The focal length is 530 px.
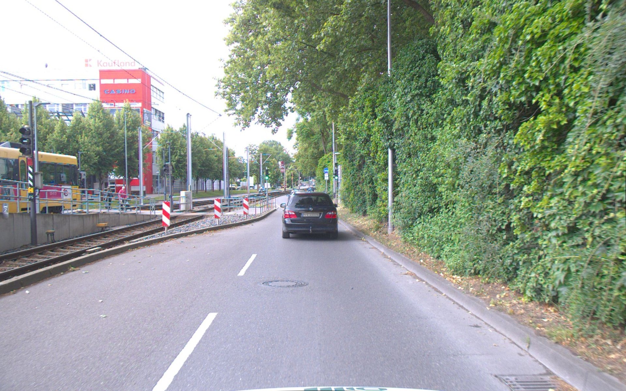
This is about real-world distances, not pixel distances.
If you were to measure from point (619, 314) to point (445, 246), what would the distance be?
5.53 metres

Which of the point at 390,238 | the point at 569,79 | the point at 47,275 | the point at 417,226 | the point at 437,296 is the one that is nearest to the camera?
the point at 569,79

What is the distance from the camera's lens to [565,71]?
4.85 metres

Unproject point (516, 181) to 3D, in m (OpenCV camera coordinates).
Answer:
(2.36, -0.12, 6.25)

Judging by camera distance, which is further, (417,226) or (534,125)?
(417,226)

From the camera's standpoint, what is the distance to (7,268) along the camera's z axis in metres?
11.3

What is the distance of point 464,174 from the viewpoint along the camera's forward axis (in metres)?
7.80

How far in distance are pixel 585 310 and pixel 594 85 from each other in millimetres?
2138

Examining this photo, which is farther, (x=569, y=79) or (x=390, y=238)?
(x=390, y=238)

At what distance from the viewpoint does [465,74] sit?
6.96 metres

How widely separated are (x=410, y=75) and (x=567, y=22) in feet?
24.4

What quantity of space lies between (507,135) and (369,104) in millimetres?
11190

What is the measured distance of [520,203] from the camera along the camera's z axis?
20.0 feet

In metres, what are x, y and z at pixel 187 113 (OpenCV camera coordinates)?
(-10.41, -5.97, 41.90)

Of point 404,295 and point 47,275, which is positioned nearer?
point 404,295

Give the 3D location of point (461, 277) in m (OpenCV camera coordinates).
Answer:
(2.27, 1.28, 8.30)

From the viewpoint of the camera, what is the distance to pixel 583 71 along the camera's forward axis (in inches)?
178

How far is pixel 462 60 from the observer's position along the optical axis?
7310 millimetres

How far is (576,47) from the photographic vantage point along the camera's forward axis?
4410mm

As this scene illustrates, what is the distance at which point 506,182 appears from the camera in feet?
21.9

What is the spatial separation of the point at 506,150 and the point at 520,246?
1.18 m

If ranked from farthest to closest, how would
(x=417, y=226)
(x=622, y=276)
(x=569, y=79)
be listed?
(x=417, y=226) > (x=569, y=79) > (x=622, y=276)

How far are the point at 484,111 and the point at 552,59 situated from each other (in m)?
1.88
